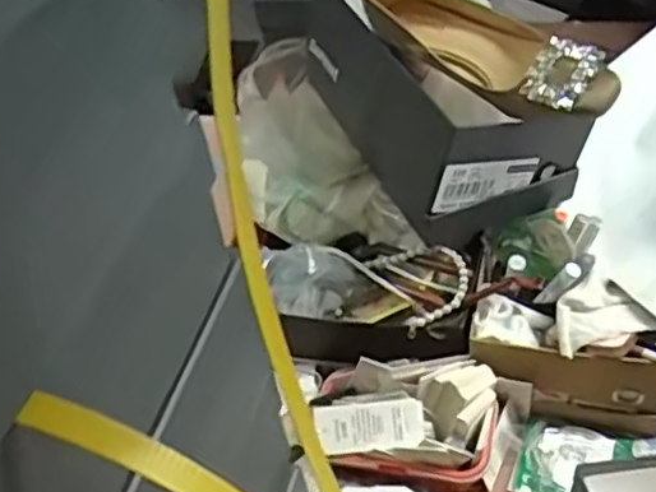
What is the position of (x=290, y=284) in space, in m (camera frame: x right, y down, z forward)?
(-0.035, 0.037, 0.763)

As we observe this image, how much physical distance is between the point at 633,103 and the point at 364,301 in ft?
1.084

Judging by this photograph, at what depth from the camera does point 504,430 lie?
0.708 meters

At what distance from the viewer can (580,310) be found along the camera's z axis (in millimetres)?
681

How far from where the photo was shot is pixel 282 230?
0.803 metres

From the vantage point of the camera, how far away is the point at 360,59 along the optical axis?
2.470ft

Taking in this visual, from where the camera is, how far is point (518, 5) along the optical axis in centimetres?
237.4

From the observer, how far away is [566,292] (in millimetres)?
689

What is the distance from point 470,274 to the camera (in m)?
0.722

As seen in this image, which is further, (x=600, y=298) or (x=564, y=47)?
(x=600, y=298)

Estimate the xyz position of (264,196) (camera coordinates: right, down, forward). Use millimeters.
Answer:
(-61, -48, 799)

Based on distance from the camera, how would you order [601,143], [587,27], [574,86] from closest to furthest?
[574,86]
[601,143]
[587,27]

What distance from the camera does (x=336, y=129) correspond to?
0.839 m

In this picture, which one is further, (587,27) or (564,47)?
(587,27)

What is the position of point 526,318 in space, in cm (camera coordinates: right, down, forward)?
(18.2, 6.6, 71.4)

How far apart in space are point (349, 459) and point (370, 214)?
0.798 ft

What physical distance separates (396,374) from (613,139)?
32.3 cm

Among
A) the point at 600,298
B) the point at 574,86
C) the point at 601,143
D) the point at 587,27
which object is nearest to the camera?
the point at 574,86

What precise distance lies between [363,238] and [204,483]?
1.879 feet

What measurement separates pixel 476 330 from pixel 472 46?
0.251m

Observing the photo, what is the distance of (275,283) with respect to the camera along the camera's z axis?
76.6 centimetres

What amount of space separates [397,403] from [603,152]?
328mm
